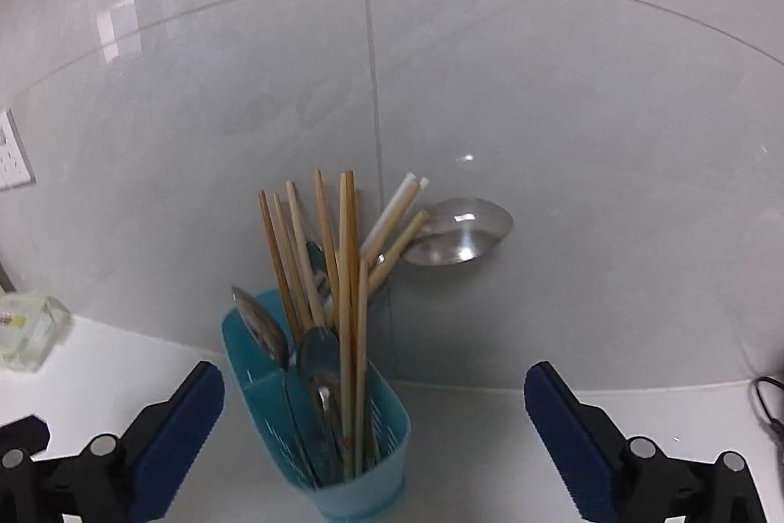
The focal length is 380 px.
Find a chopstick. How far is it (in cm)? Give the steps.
Position in the image: (264, 205)
Opposite edges: (260, 192), (296, 341)
Span in the image = √((296 − 260)² + (341 − 192)²) = 153 px
Real span ≈ 10.1 cm
Distance from the camera = focal length × real span / span in the image = 380 × 10.1 / 153 = 25.1 cm
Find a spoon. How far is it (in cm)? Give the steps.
Position in the image: (461, 230)
Opposite edges: (417, 233), (512, 227)
Span in the image = √((512 − 417)² + (233 − 227)²) = 95 px
Real span ≈ 4.8 cm
Distance from the camera = focal length × real span / span in the image = 380 × 4.8 / 95 = 19.2 cm
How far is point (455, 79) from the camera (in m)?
0.175
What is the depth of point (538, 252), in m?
0.233
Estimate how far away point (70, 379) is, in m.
0.363
